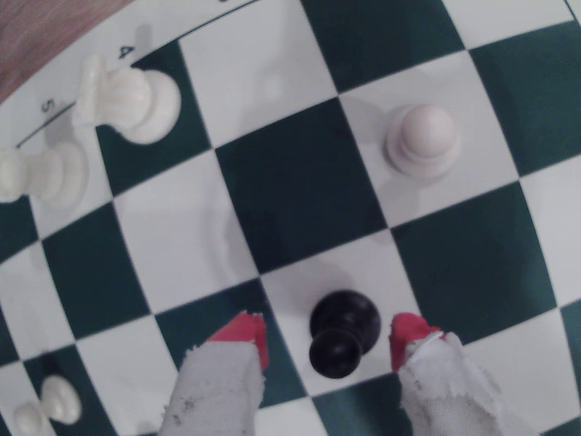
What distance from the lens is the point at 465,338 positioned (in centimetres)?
12.6

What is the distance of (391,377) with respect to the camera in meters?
0.130

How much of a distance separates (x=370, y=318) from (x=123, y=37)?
4.58 inches

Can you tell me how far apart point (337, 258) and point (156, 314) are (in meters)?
0.058

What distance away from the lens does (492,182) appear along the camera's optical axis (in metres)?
0.122

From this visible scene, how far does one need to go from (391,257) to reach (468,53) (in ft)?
0.197

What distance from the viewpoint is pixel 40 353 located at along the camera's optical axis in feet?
0.518

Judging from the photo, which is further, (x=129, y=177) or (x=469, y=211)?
(x=129, y=177)

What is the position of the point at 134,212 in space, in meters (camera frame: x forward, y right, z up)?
(0.145, -0.048, 0.002)

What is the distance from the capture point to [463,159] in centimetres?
12.4

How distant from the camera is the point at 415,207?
127 millimetres

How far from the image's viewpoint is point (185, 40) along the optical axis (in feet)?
0.456

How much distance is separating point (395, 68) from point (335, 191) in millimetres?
37

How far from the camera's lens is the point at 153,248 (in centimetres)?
14.4

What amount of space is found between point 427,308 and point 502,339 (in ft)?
0.077

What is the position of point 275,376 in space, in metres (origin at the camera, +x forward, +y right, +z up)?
(0.138, -0.005, -0.046)

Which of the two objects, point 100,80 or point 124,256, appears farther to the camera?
point 124,256

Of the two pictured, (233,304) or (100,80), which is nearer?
(100,80)

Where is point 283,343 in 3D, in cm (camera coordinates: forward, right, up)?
(13.6, -0.2, -3.5)

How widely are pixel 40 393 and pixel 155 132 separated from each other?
0.114 meters

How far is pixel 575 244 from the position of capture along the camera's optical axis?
118mm
